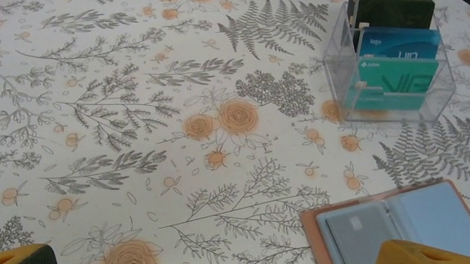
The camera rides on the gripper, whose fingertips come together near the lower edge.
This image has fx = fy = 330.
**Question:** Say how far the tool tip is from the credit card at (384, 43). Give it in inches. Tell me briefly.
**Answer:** Something like 12.8 inches.

